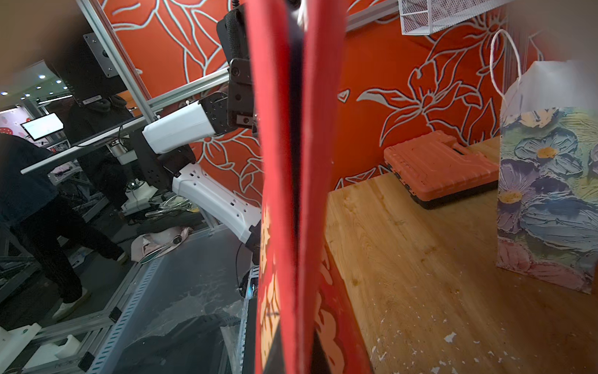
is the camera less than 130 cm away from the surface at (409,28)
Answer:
yep
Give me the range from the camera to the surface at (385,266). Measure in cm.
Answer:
About 51.7 cm from the camera.
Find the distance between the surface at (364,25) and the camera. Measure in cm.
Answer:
It's 64.3 cm away.
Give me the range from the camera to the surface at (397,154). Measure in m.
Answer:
It's roughly 0.757 m from the lens.
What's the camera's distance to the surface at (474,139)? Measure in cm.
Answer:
82.3 cm from the camera.
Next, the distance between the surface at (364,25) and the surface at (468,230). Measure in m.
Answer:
Just about 0.529 m.
